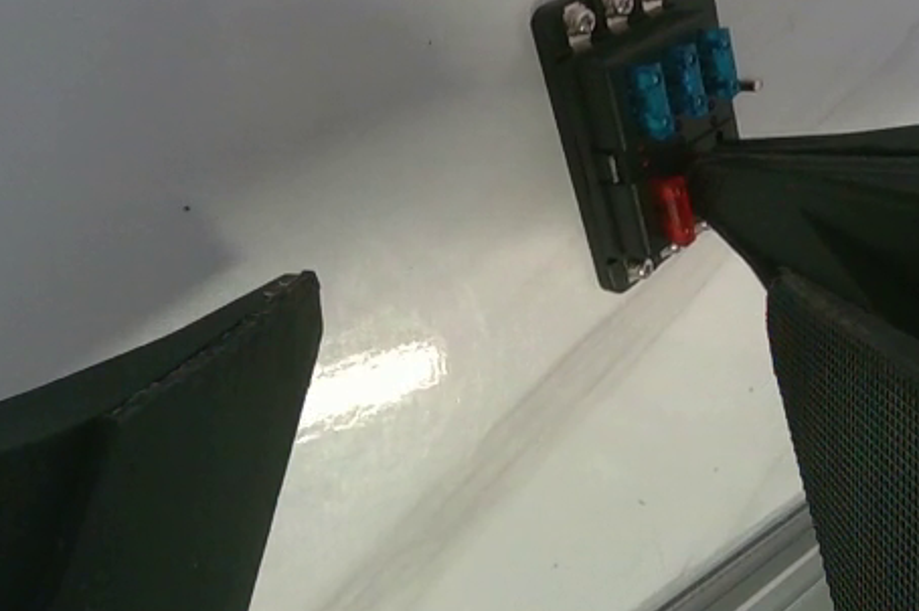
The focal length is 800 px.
Q1. Tell the distance of the fingers tips to the red fuse located at 671,189. Report lengths in cm.
A1. 7.2 cm

